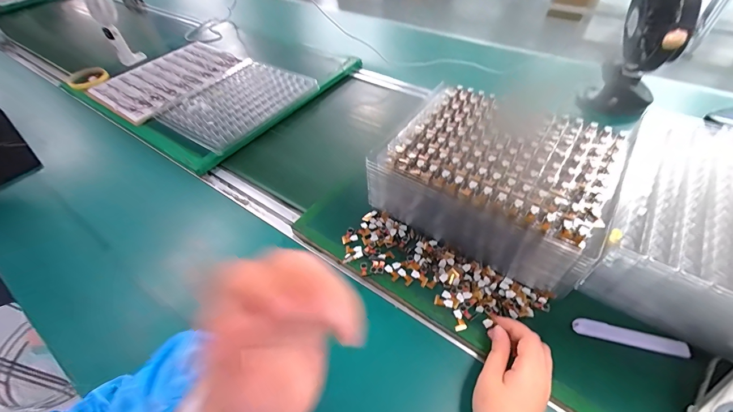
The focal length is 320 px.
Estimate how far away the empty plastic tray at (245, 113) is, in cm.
72.1
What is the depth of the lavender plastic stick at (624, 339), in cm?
35.6
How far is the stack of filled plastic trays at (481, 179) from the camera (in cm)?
45.8
